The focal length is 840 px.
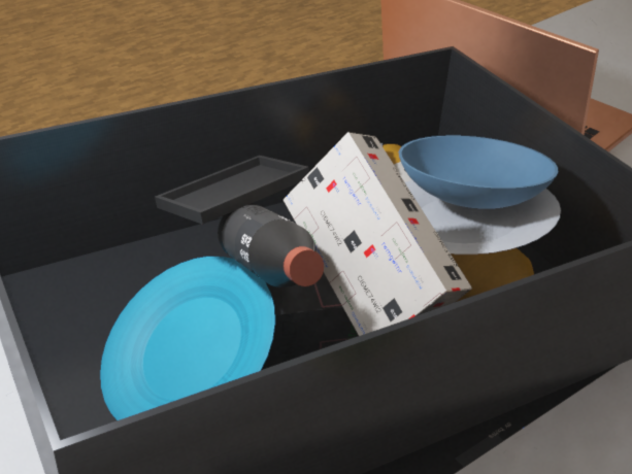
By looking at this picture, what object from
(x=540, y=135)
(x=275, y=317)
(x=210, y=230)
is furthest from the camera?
(x=210, y=230)

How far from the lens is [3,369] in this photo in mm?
810

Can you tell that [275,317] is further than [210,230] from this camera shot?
No

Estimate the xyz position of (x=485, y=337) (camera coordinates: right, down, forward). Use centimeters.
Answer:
(14.2, 8.4, 70.4)

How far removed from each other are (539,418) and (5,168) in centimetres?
57.9

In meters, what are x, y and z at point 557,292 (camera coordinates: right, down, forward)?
(0.207, 0.047, 0.719)

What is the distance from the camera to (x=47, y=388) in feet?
2.589

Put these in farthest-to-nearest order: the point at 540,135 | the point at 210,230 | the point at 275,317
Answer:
the point at 210,230 → the point at 540,135 → the point at 275,317

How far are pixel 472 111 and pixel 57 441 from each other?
678 millimetres

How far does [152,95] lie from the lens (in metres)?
2.499

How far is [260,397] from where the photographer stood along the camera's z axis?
0.603 m

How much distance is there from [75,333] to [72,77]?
6.166 ft

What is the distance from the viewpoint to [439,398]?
0.725 m

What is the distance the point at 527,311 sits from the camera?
2.340 feet

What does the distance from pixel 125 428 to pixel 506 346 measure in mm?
343

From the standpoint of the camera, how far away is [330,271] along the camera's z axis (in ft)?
2.420

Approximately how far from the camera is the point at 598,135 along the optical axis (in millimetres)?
1205

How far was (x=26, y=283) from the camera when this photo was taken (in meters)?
0.905

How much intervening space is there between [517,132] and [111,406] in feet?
1.780

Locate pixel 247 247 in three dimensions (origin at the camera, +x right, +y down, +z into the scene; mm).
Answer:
(-59, 9, 722)

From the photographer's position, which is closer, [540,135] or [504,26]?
[540,135]

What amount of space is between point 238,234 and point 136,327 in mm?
159
